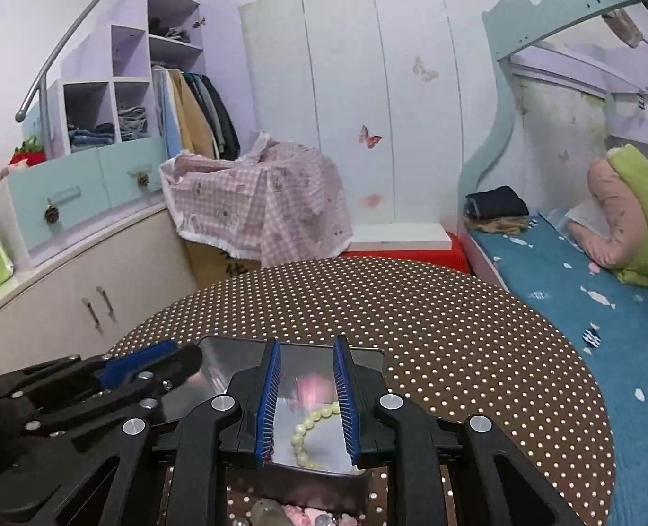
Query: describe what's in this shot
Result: A black gripper with blue-lined fingers is over a clear tray holding a beaded bracelet on a round table, in a bedroom with shelves and a bed.
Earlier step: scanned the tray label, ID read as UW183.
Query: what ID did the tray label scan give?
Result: UW183
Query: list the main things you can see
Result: Gripper fingers, a clear tray, a beaded bracelet, a dotted tablecloth, a checked cloth, hanging clothes, shelves, drawers and a bed.
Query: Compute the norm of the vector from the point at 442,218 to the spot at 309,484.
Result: 169.0 cm.
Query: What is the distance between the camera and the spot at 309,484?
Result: 11.7 cm.
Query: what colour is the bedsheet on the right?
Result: Teal blue
